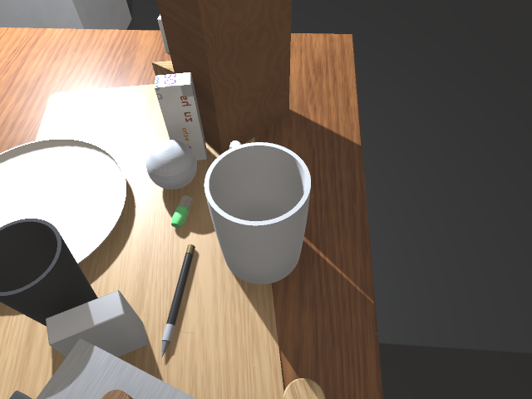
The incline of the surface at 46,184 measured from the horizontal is 0 deg.
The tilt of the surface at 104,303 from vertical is 90 deg.
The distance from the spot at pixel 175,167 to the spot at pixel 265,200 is 4.1 inches.
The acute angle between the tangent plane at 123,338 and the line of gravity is 0 deg.
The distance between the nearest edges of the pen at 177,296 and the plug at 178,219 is 1.0 inches.
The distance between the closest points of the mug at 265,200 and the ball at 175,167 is 1.9 inches.
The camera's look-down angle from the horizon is 53 deg.
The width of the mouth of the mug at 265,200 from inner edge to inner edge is 3.2 inches.
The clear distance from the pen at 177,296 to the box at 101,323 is 0.5 inches.
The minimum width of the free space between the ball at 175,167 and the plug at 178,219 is 0.4 inches.
